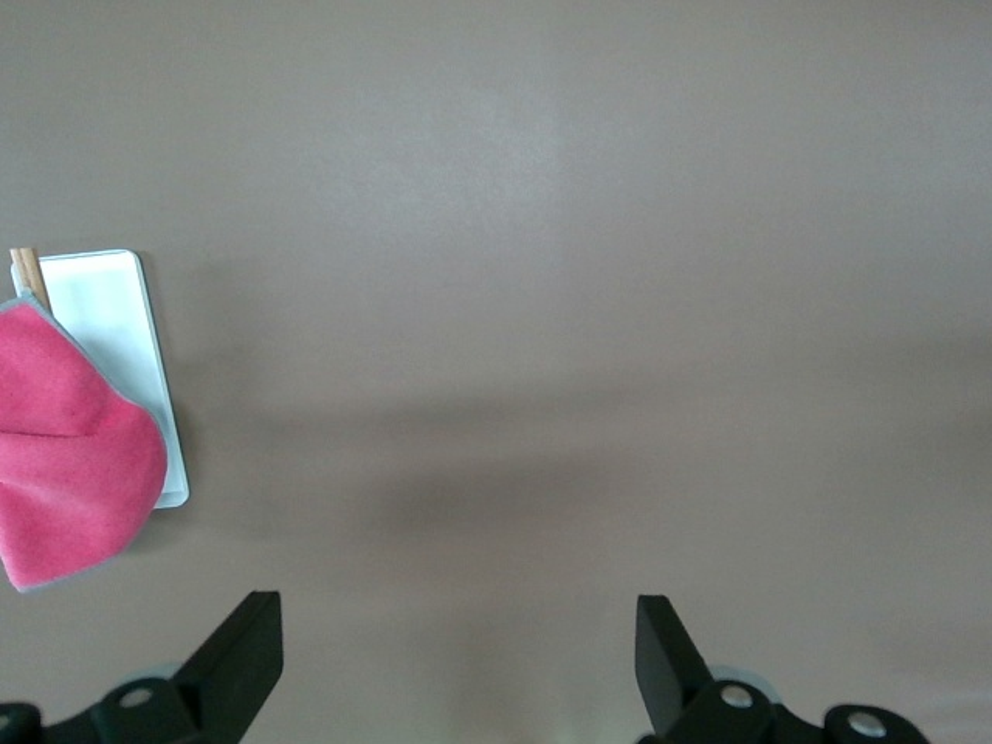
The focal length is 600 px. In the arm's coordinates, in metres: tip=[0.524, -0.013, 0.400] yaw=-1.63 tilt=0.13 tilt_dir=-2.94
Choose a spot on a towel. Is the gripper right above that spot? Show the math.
Towel: pixel (84, 461)
Spot straight below the gripper: (474, 352)
Error right in the image ≈ -0.294 m
Error up in the image ≈ -0.055 m
Image right, in the arm's axes = (cos(yaw), sin(yaw)) = (cos(-1.63), sin(-1.63)) = (-0.059, -0.998)
Image up, in the arm's axes = (-sin(yaw), cos(yaw)) = (0.998, -0.059)
Move = error right * image right + error up * image up = -0.294 * (-0.059, -0.998) + (-0.055) * (0.998, -0.059) = (-0.038, 0.297) m
New position = tip + move = (0.524, -0.013) + (-0.038, 0.297) = (0.486, 0.284) m
Distance to move = sqrt((-0.038)^2 + 0.297^2) = 0.299 m
Lined up (within 0.02 m)? 0.299 >= 0.02, so no
